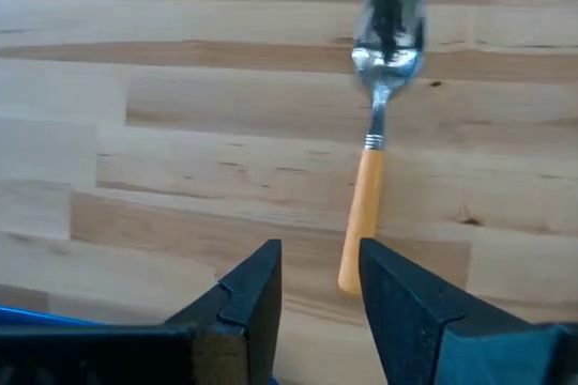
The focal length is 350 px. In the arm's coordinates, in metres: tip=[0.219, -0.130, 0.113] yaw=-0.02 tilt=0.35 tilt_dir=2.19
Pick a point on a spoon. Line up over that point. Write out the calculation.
Spoon: pixel (370, 182)
Going straight down, the gripper lands at: (347, 205)
Gap right in the image ≈ 0.016 m
Gap up in the image ≈ 0.016 m
Image right, in the arm's axes = (cos(yaw), sin(yaw)) = (cos(-0.02), sin(-0.02)) = (1.000, -0.020)
Image up, in the arm's axes = (-sin(yaw), cos(yaw)) = (0.020, 1.000)
Move = gap right × image right + gap up × image up = 0.016 × (1.000, -0.020) + 0.016 × (0.020, 1.000) = (0.016, 0.016) m
Goal = tip + move = (0.219, -0.130) + (0.016, 0.016) = (0.235, -0.114) m
Distance to move = √(0.016² + 0.016²) = 0.023 m
Already lined up (within 0.02 m)? 0.023 ≥ 0.02, so no
